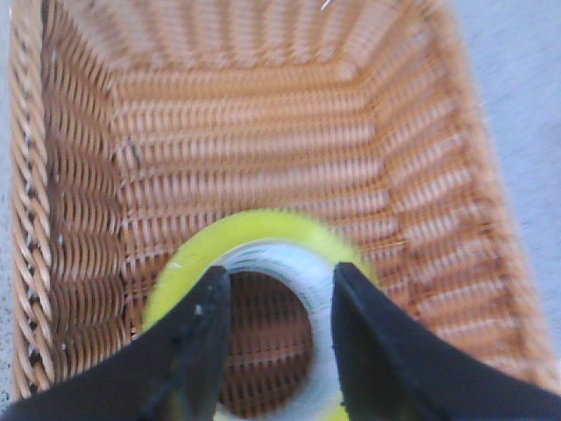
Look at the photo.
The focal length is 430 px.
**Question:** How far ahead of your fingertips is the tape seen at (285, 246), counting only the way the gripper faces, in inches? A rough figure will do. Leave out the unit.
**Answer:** 4

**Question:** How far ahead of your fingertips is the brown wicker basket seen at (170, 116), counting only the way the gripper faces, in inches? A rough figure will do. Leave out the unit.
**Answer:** 7

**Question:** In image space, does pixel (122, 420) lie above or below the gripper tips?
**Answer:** below

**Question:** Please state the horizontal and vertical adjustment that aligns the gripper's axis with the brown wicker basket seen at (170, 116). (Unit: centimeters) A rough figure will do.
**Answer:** left: 7; up: 2

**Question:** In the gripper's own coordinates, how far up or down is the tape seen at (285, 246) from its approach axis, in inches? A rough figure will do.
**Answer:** down: 1

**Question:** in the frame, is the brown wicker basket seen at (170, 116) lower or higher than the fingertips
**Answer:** higher

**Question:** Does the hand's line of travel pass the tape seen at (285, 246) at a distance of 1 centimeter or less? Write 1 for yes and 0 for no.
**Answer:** 0

